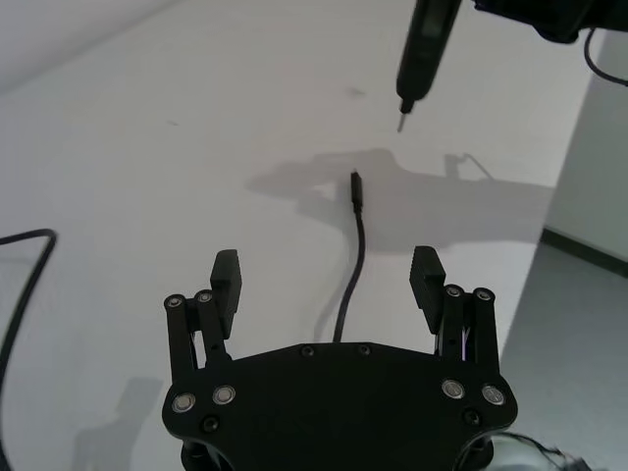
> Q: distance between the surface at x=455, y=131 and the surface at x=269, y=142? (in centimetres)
19.9 cm
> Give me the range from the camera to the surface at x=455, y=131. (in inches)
16.2 in
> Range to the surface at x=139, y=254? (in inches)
12.9 in
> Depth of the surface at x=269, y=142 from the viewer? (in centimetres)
41.1 cm
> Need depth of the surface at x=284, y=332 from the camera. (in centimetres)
28.2 cm
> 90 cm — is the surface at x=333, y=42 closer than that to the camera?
yep
